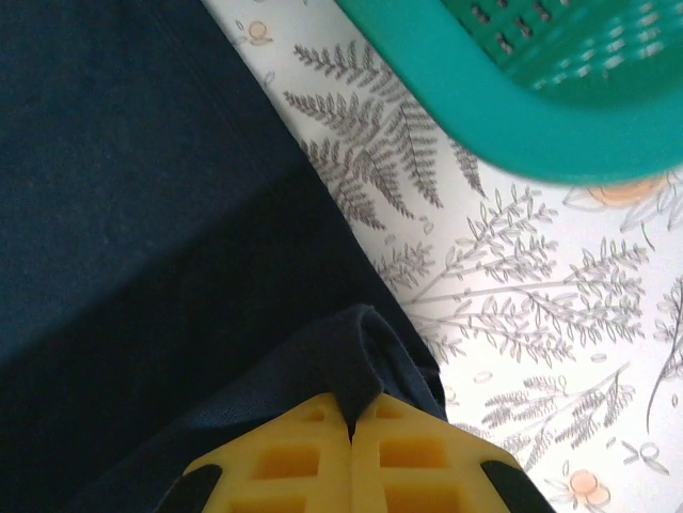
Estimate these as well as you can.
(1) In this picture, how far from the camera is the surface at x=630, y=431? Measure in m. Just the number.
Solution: 0.170
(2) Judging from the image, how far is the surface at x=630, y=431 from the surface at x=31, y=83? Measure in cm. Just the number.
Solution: 31.0
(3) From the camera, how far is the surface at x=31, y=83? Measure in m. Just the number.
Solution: 0.197
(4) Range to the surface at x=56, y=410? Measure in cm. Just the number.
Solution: 20.7
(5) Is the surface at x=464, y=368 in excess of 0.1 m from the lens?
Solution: Yes.
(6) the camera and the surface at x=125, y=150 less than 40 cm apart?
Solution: Yes.
